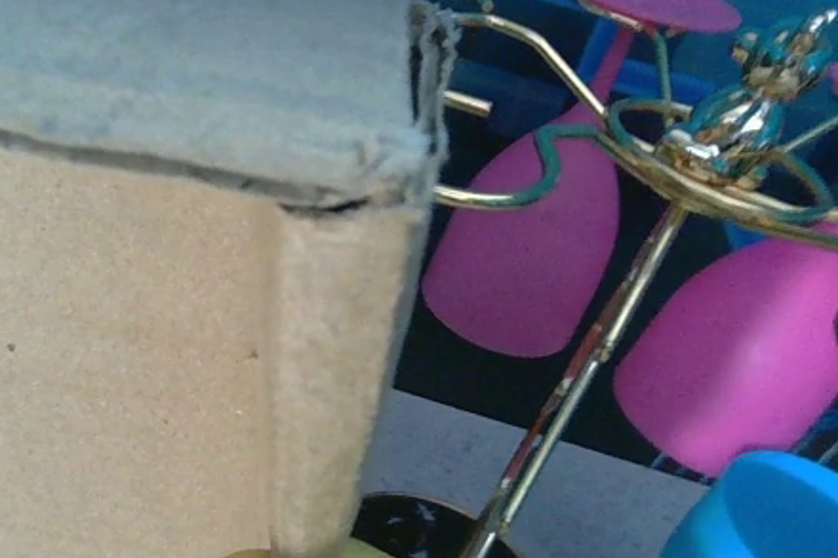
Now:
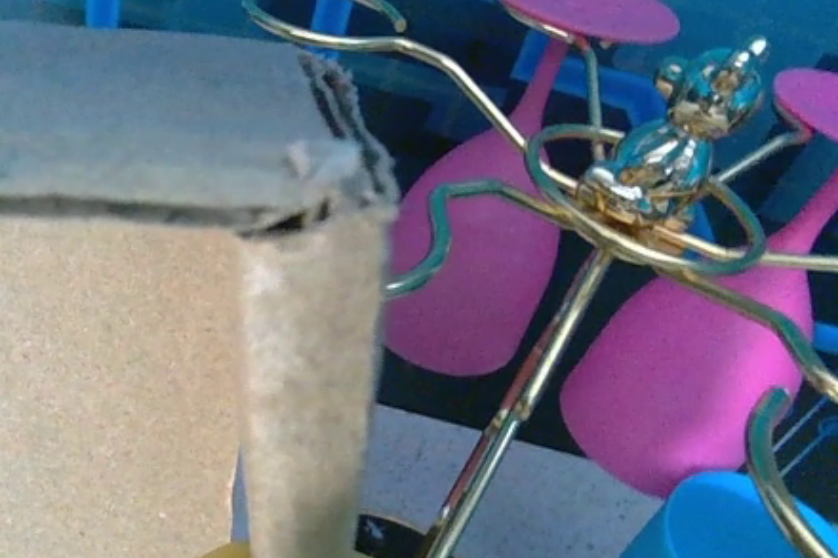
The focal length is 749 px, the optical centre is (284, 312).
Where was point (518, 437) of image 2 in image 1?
[570, 433]
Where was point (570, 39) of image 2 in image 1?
[638, 26]
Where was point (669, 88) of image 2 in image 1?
[745, 55]
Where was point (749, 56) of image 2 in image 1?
[823, 20]
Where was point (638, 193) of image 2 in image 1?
[714, 151]
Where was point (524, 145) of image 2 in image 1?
[604, 112]
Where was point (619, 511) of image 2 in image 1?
[665, 513]
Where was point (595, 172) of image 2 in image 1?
[672, 134]
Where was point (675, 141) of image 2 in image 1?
[749, 103]
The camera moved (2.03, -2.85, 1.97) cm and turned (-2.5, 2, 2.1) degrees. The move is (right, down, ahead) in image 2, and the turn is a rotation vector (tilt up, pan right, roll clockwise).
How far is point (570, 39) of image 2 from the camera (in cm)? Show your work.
In image 1: (638, 26)
Lens distortion: small
Without the rotation = (638, 26) rotated by (2.5, -2, -2.1) degrees = (601, -20)
Parallax in y = -20 - 39 = -59 px
Pixels from centre = -20 - 312 = -332 px
Depth = (focal length * move down - pixels from centre * move ahead) / parallax = (749 * (-2.85) - (-332) * 1.97) / (-59) = (-2134.65 - (-654.04)) / (-59) = -1480.61 / (-59) = 25.1 cm
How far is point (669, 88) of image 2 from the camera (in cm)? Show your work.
In image 1: (745, 55)
Lens distortion: small
Without the rotation = (745, 55) rotated by (2.5, -2, -2.1) degrees = (707, 7)
Parallax in y = 7 - 88 = -81 px
Pixels from centre = 7 - 312 = -305 px
Depth = (focal length * move down - pixels from centre * move ahead) / parallax = (749 * (-2.85) - (-305) * 1.97) / (-81) = (-2134.65 - (-600.85)) / (-81) = -1533.8 / (-81) = 18.9 cm
